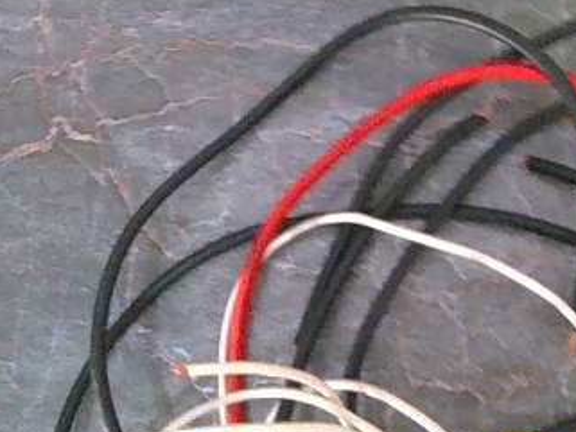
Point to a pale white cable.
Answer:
(422,239)

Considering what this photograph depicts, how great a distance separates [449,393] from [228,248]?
58 mm

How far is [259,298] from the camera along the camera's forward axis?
0.525ft

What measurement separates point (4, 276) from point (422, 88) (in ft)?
0.359

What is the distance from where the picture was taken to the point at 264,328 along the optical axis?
159mm

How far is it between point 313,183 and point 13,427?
0.091 m

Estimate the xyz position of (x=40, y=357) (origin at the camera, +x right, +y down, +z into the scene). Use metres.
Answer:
(-0.057, 0.033, 0.172)

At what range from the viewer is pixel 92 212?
0.174m

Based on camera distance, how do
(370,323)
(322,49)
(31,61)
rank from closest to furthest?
(370,323)
(322,49)
(31,61)

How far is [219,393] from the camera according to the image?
0.518ft

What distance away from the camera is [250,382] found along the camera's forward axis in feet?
0.516

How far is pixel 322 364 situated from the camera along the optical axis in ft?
0.505

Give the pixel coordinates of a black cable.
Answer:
(424,15)

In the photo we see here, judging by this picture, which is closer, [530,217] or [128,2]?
[530,217]

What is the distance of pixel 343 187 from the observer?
0.521 ft

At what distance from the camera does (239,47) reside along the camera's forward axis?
17.1 cm

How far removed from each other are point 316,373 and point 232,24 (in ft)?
0.280

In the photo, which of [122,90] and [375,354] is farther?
[122,90]

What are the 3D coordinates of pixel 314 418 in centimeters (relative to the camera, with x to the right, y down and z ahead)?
(0.6, 4.4, 15.2)
